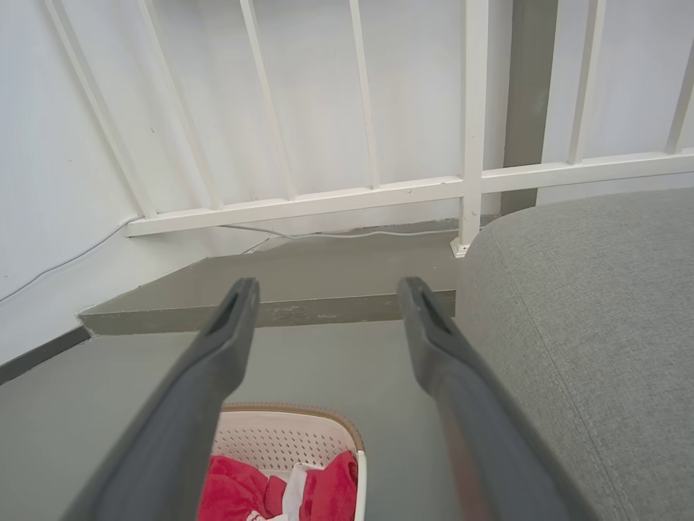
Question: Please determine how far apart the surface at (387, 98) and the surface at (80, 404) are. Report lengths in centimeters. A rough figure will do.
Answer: Somewhere around 102cm.

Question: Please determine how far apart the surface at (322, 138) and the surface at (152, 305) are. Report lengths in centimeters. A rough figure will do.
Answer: Somewhere around 64cm.

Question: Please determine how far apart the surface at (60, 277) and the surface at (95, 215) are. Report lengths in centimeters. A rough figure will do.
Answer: Somewhere around 18cm.

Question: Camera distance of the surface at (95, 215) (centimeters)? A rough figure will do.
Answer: 83cm, roughly.

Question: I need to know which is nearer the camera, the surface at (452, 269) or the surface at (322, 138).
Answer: The closer one is the surface at (452, 269).

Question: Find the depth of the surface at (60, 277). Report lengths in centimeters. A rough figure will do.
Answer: Depth: 82cm.

